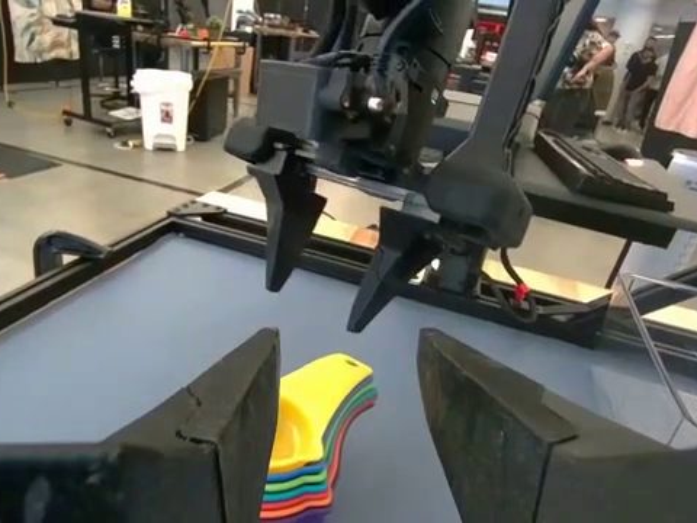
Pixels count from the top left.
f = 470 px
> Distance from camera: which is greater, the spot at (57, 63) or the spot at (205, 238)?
The spot at (57, 63) is farther.
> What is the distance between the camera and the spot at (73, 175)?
The spot at (73, 175) sits about 303.1 centimetres away.
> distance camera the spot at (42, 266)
47.5 centimetres, roughly.
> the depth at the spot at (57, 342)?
38.0 centimetres or so.
